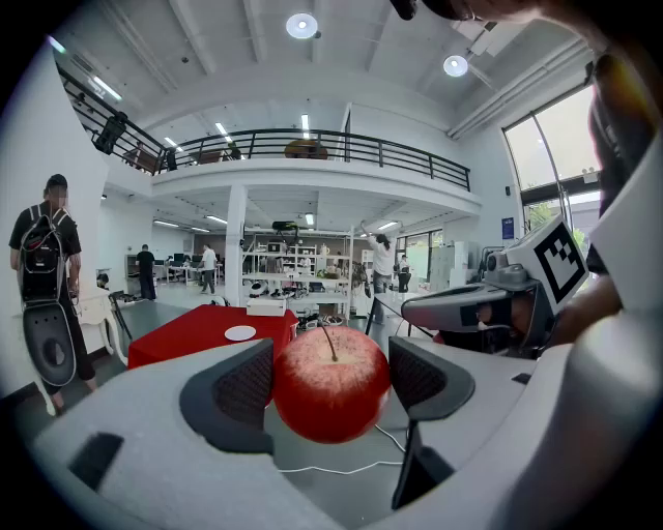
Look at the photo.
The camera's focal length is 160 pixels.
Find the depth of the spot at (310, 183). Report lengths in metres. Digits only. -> 2.53
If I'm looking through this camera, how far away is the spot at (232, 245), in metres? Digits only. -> 2.46
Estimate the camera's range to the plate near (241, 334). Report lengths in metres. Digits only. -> 0.69
